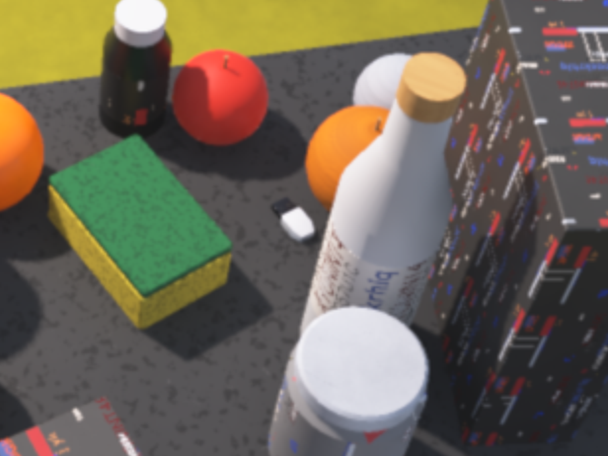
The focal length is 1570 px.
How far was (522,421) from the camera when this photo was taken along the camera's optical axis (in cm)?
88.1

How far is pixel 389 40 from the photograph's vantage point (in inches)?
42.47

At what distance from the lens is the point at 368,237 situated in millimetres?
806

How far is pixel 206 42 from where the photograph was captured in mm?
2220

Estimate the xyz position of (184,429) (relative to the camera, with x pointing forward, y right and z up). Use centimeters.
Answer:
(87.7, -6.7, -11.3)

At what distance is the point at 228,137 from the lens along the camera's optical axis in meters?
0.975

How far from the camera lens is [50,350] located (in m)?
0.894

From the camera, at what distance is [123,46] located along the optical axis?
936 millimetres

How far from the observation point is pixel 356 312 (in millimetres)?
820

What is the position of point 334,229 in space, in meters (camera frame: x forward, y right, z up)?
(0.830, 0.016, -0.001)

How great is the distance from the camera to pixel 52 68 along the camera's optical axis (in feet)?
7.055

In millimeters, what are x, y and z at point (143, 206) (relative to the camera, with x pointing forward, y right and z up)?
(915, -94, 13)
